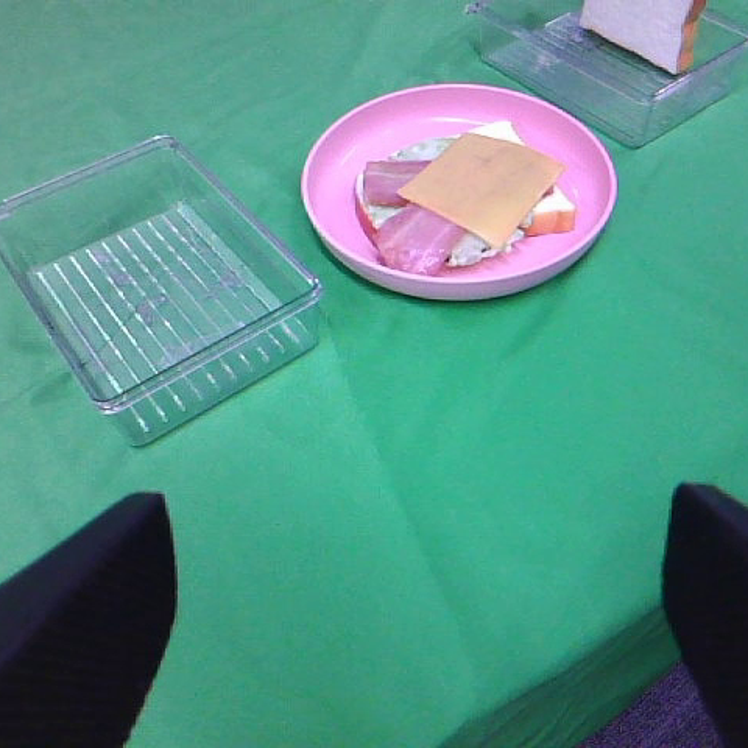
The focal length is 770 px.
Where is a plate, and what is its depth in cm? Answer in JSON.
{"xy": [390, 123], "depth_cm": 57.8}
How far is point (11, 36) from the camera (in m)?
0.712
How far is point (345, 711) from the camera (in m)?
0.333
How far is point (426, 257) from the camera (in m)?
0.483
